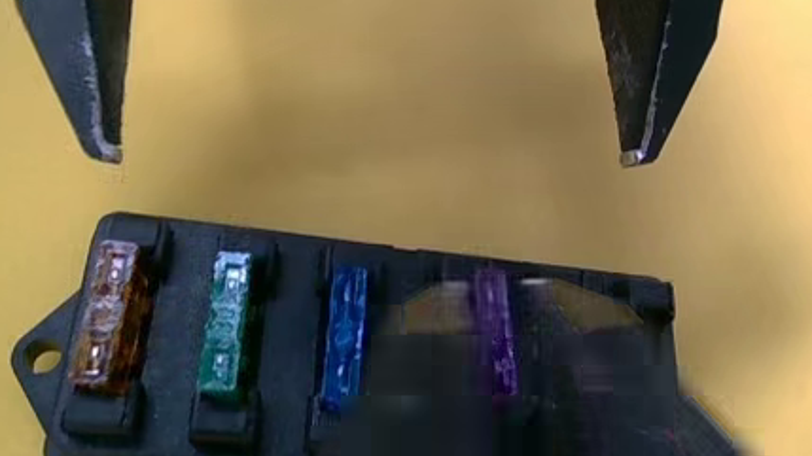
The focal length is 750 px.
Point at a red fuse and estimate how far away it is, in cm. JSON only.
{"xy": [105, 366], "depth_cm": 9.9}
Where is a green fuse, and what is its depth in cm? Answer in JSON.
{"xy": [218, 381], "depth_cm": 10.1}
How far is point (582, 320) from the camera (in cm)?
8.2
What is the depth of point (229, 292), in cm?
10.8
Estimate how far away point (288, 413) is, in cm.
10.6
